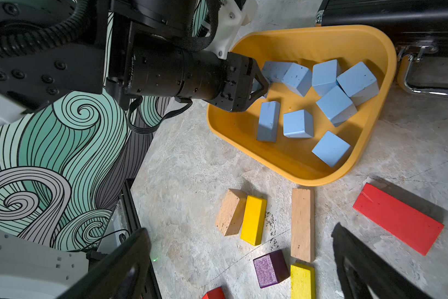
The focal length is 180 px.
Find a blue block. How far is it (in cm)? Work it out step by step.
Location: (298, 124)
Endpoints: (283, 123), (313, 123)
Size in the image = 313 - 283 = 30 px
True size ≈ 3.8 cm
Distance = focal length · true size / size in the image = 180 · 3.8 / 30 = 22.8 cm
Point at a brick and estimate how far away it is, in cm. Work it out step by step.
Location: (335, 104)
Endpoints: (326, 93), (347, 119)
Size in the image = √((347 - 326)² + (119 - 93)²) = 33 px
True size ≈ 3.8 cm
Distance = focal length · true size / size in the image = 180 · 3.8 / 33 = 20.7 cm
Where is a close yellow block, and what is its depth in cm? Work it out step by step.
Location: (256, 204)
Endpoints: (243, 219), (264, 222)
Size in the image = √((264 - 243)² + (222 - 219)²) = 21 px
True size ≈ 3.0 cm
Distance = focal length · true size / size in the image = 180 · 3.0 / 21 = 25.7 cm
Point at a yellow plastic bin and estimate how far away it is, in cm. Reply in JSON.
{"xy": [353, 43], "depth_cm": 20.5}
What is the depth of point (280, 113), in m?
0.293
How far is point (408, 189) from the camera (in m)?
0.181
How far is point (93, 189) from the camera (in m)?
0.613
